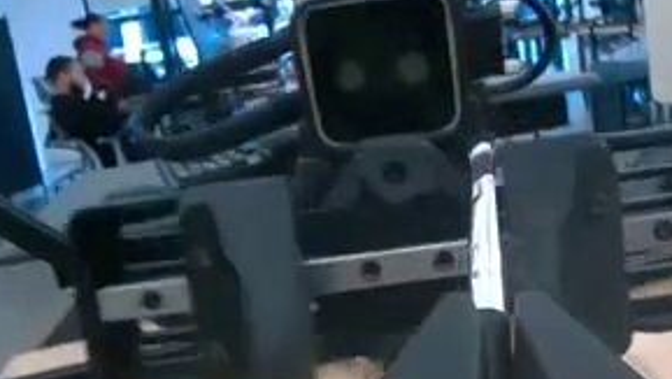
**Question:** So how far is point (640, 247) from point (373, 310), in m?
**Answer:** About 0.075 metres

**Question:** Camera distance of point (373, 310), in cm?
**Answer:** About 21.0 centimetres

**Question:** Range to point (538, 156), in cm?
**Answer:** About 17.8 centimetres

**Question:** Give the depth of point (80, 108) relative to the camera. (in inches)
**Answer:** About 187.7 inches

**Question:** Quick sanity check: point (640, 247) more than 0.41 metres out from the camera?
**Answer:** No

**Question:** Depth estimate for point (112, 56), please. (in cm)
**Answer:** About 485.9 centimetres

